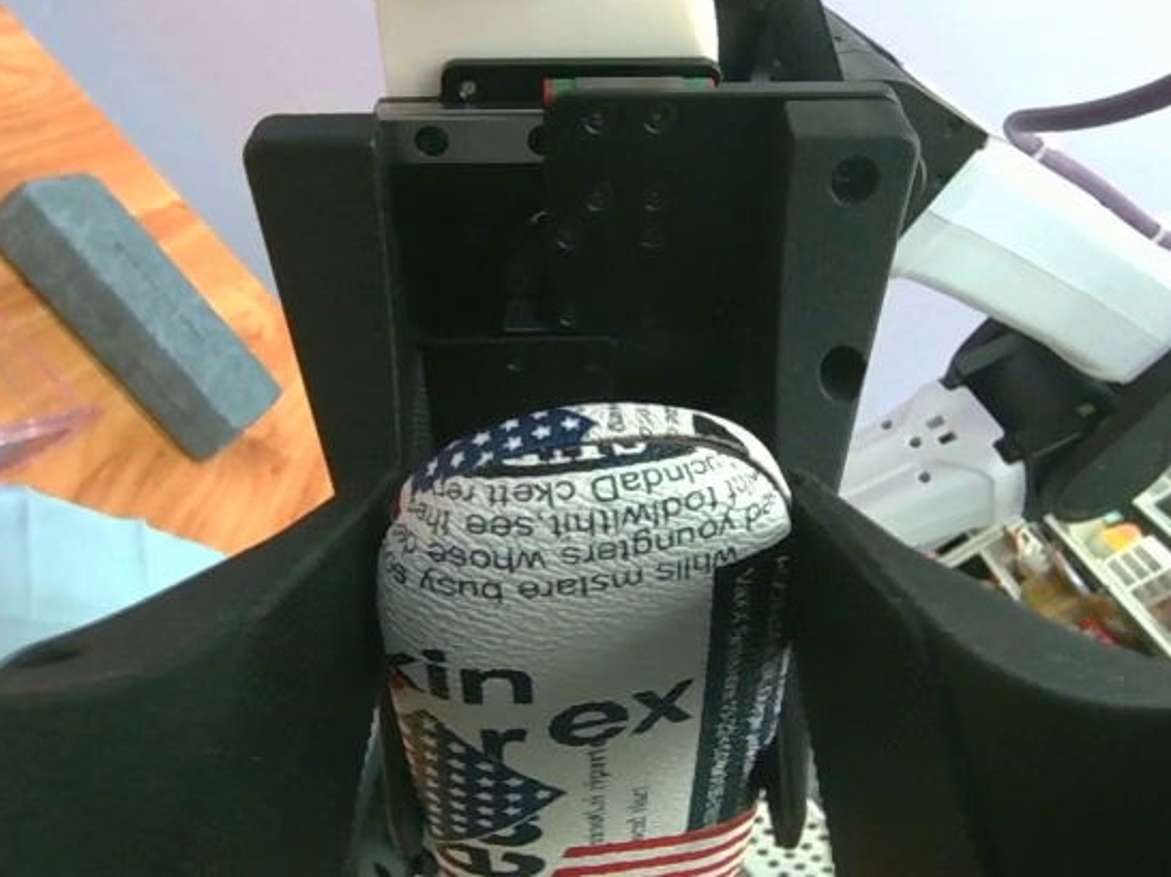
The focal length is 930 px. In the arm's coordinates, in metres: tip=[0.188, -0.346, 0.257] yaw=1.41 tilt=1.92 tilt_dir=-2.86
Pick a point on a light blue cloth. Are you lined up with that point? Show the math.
Light blue cloth: pixel (54, 565)
Where the gripper would land if it went straight down: below the picture
Gap right in the picture ≈ -0.040 m
Gap up in the picture ≈ 0.190 m
Picture right, in the arm's axes = (cos(yaw), sin(yaw)) = (cos(1.41), sin(1.41)) = (0.160, 0.987)
Picture up, in the arm's axes = (-sin(yaw), cos(yaw)) = (-0.987, 0.160)
Move = gap right * picture right + gap up * picture up = -0.040 * (0.160, 0.987) + 0.190 * (-0.987, 0.160) = (-0.194, -0.009) m
New position = tip + move = (0.188, -0.346) + (-0.194, -0.009) = (-0.006, -0.355) m
Distance to move = sqrt((-0.194)^2 + (-0.009)^2) = 0.194 m
Lined up (within 0.02 m)? 0.194 >= 0.02, so no
